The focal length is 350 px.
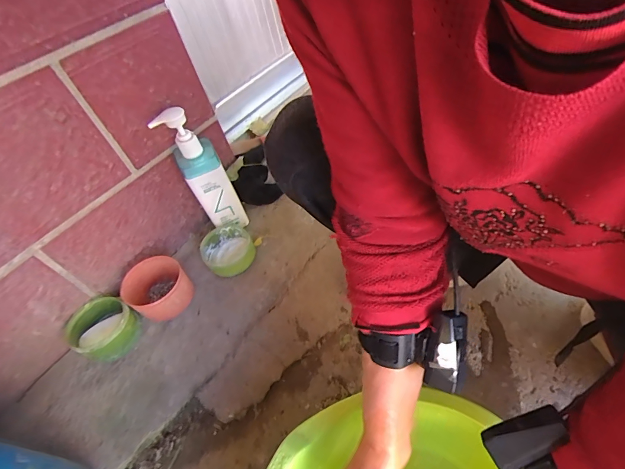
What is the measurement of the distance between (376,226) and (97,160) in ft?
1.731

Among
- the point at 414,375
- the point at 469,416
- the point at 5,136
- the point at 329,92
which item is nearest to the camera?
the point at 329,92

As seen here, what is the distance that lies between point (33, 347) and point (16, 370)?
41mm

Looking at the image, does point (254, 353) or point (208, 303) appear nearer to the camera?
point (254, 353)

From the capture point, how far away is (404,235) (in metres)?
0.307

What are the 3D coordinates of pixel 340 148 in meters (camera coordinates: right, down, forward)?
(0.022, -0.064, 0.261)

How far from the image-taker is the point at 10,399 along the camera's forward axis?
0.654m

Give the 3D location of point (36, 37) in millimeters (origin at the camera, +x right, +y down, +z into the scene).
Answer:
(-367, -266, 516)

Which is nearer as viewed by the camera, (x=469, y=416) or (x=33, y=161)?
(x=469, y=416)

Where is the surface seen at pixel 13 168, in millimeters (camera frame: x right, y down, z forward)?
(-422, -94, 548)

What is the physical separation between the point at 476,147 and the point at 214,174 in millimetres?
586

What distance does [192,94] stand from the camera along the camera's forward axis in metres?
0.704

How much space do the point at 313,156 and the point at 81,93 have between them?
0.438m

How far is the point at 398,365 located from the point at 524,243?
17.4 cm

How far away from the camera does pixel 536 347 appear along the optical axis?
545 mm

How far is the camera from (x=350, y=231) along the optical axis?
12.80 inches

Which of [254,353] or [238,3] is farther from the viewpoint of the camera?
[238,3]

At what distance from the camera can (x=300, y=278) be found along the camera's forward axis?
71.1cm

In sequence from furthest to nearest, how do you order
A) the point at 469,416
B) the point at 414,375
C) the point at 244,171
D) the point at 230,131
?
the point at 230,131 → the point at 244,171 → the point at 469,416 → the point at 414,375

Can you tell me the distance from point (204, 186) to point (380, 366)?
19.66 inches

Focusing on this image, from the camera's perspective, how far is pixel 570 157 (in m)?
0.148

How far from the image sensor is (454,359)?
301 mm

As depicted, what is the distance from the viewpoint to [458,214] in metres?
0.217
